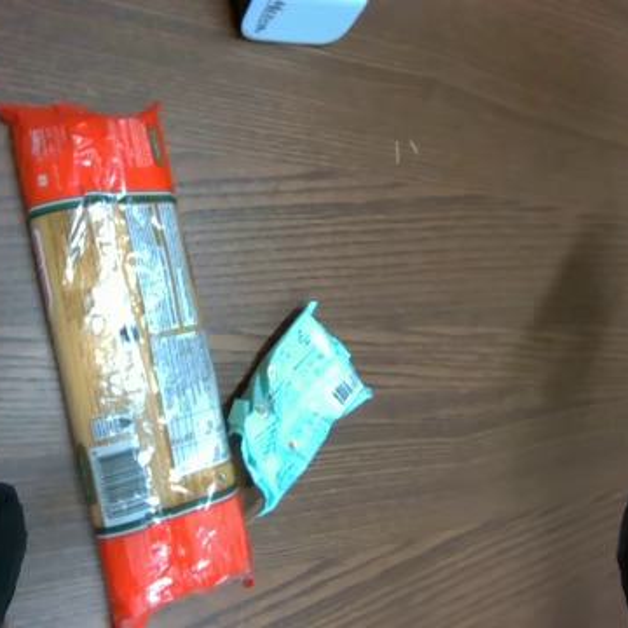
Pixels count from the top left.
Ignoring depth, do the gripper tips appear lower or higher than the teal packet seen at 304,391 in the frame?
Lower.
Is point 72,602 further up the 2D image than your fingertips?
No.
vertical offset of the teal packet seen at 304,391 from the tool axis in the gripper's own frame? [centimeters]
Down 13.7 cm.
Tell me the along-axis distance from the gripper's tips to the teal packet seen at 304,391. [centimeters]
Roughly 24.3 cm.
